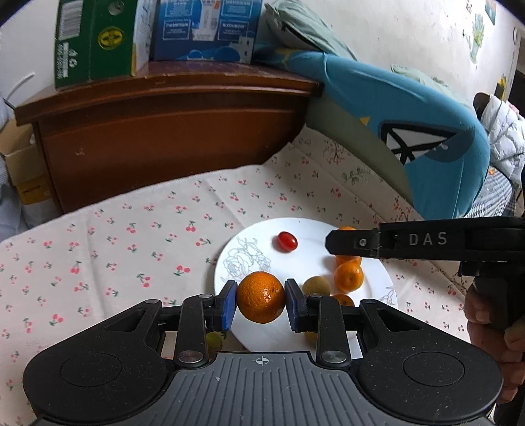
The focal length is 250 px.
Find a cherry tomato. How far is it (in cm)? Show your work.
Location: (288, 241)
Edge pixels: (279, 233), (294, 249)
Size in the image = sqrt((294 - 279)^2 + (249 - 233)^2) = 22 px
Physical size: about 2.6 cm
Depth = focal length * physical size / size in the image = 250 * 2.6 / 22 = 29.5 cm
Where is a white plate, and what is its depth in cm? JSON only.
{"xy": [305, 233], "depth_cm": 31.3}
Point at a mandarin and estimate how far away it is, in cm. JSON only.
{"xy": [348, 277], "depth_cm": 24.2}
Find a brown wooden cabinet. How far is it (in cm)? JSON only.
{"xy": [164, 131], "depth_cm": 32.2}
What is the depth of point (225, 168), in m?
0.42
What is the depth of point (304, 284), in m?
0.24
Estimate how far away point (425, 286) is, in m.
0.28
